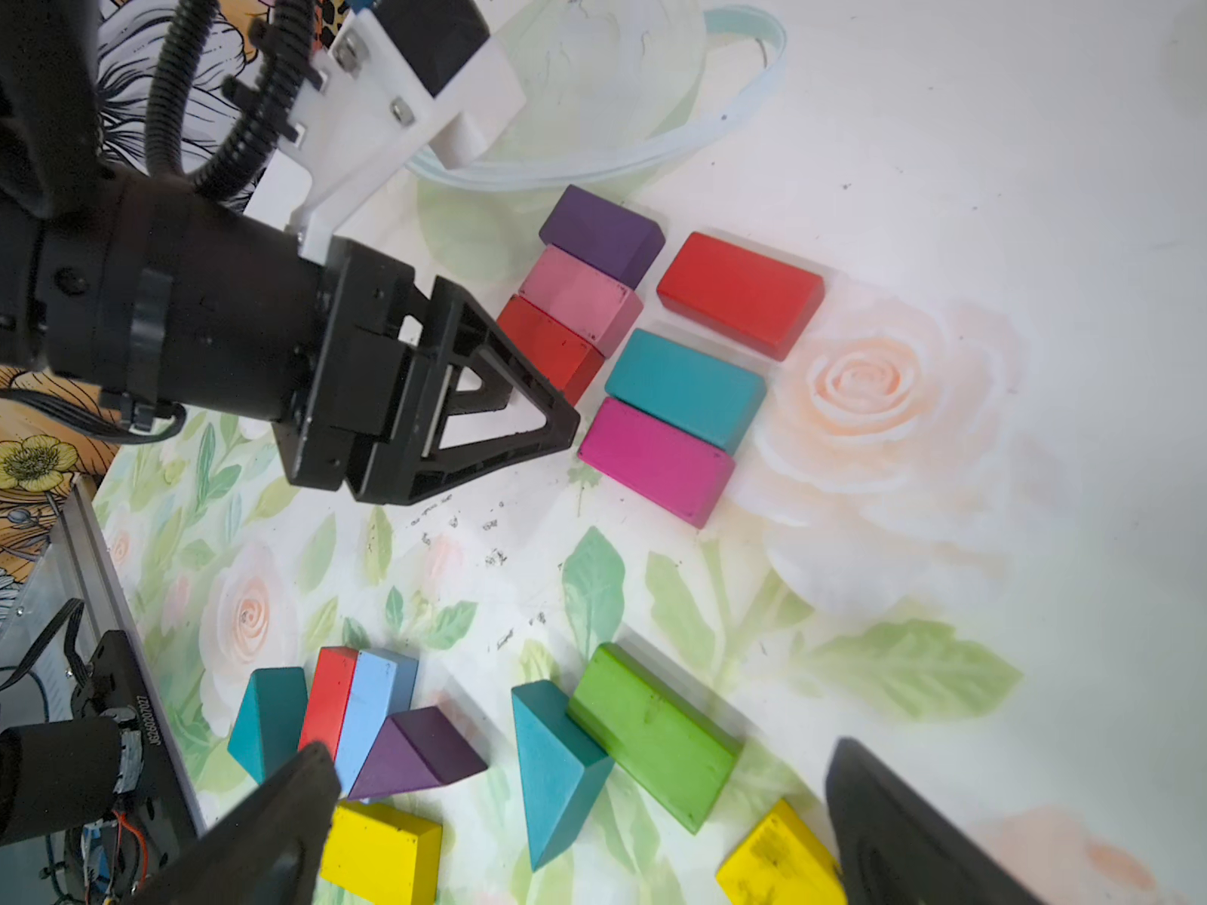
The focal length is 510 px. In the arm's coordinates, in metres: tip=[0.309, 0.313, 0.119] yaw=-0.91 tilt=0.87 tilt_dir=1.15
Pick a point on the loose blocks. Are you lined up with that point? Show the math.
Loose blocks: pixel (650, 737)
Going straight down, the gripper lands at: (724, 696)
Error right in the image ≈ -0.023 m
Error up in the image ≈ -0.012 m
Image right, in the arm's axes = (cos(yaw), sin(yaw)) = (cos(-0.91), sin(-0.91)) = (0.614, -0.790)
Image up, in the arm's axes = (-sin(yaw), cos(yaw)) = (0.790, 0.614)
Move = error right × image right + error up × image up = -0.023 × (0.614, -0.790) + (-0.012) × (0.790, 0.614) = (-0.024, 0.011) m
Goal = tip + move = (0.309, 0.313) + (-0.024, 0.011) = (0.285, 0.324) m
Length of the move = √((-0.024)² + 0.011²) = 0.026 m
Lined up (within 0.02 m)? 0.026 ≥ 0.02, so no
